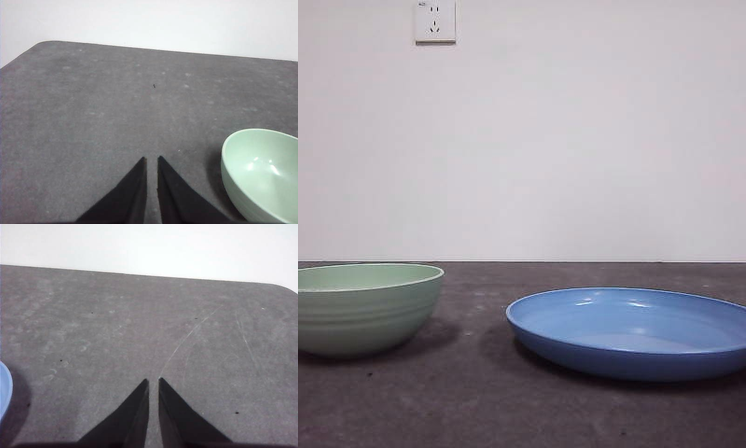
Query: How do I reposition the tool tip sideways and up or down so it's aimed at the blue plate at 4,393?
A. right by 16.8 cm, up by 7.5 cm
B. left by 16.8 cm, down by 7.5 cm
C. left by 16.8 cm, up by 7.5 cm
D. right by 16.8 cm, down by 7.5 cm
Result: B.
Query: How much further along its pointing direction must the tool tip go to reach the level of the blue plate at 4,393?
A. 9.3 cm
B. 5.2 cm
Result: A.
